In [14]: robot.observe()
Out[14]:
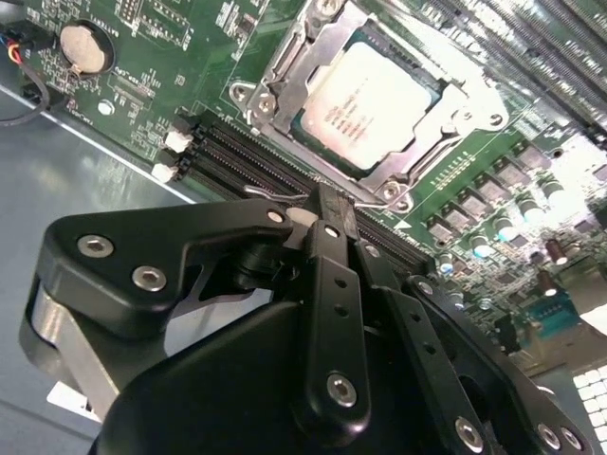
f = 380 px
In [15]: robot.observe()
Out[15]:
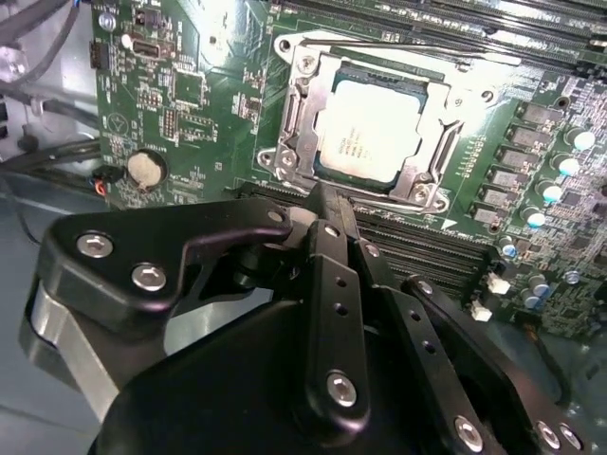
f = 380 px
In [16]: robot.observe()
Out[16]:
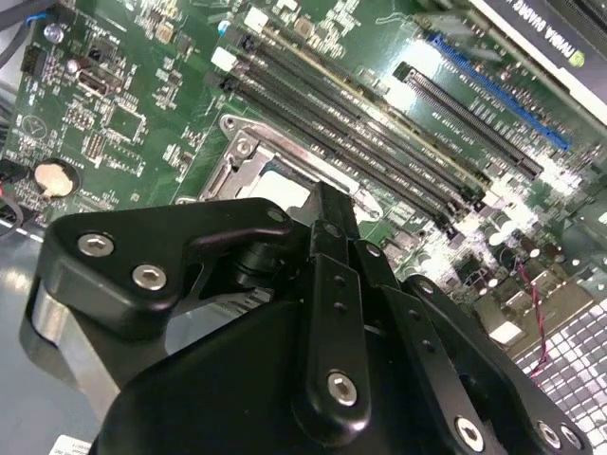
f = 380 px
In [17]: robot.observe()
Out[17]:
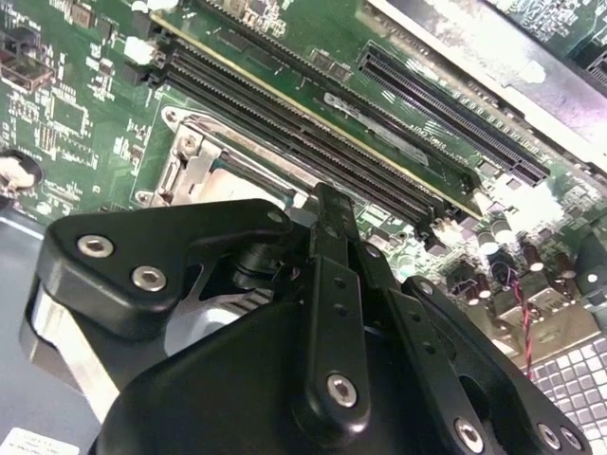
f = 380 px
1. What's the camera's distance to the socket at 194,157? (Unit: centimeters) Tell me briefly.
Somewhere near 17.7 cm.
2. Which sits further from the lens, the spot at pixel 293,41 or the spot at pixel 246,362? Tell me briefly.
Looks like the spot at pixel 293,41.
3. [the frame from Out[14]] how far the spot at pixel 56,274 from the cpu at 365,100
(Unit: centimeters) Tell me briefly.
roughly 12.6 cm
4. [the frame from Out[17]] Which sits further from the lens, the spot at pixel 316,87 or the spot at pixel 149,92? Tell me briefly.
The spot at pixel 149,92 lies farther out.
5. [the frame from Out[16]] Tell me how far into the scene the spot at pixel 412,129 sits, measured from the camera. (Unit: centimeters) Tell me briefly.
I'd estimate 19.3 cm.
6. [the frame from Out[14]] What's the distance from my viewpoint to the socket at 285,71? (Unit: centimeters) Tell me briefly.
Maybe 15.4 cm.
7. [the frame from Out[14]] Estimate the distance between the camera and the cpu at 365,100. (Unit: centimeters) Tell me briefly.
The cpu at 365,100 sits about 15.4 cm away.
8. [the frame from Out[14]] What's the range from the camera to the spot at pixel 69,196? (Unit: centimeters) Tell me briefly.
Looks like 20.7 cm.
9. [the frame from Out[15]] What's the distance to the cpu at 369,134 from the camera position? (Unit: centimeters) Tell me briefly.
I'd estimate 17.9 cm.
